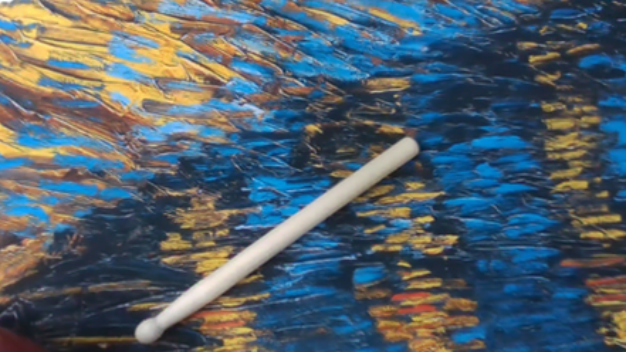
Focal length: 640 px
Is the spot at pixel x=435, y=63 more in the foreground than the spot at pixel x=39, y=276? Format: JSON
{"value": false}

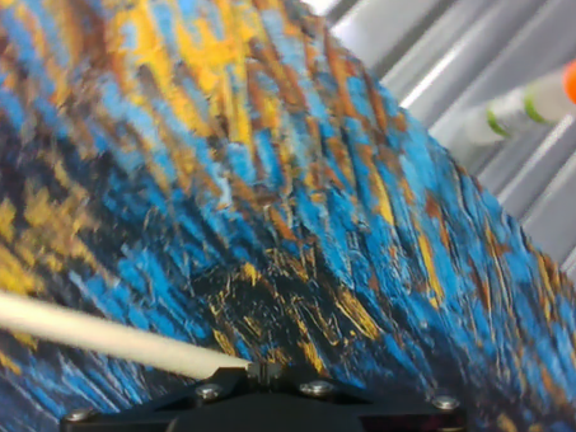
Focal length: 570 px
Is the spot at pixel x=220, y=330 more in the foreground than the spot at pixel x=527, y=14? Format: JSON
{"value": true}

